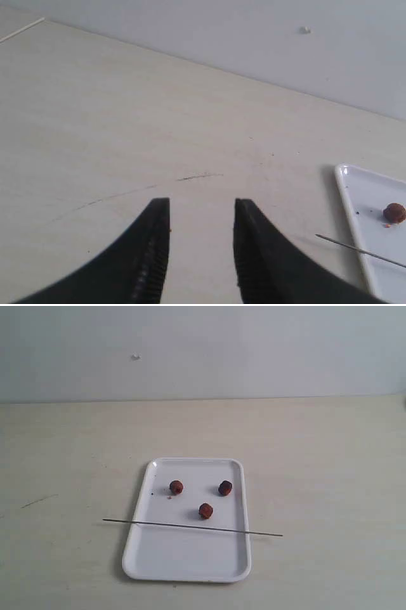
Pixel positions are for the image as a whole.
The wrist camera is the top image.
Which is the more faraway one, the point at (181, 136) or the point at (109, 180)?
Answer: The point at (181, 136).
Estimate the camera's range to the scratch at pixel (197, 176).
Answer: Around 39.0 cm.
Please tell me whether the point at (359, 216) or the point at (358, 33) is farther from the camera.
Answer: The point at (358, 33).
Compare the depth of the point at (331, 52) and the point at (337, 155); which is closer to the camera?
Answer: The point at (337, 155).
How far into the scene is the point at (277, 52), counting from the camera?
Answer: Around 64.4 cm.
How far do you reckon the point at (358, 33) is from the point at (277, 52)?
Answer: Around 15.1 cm.
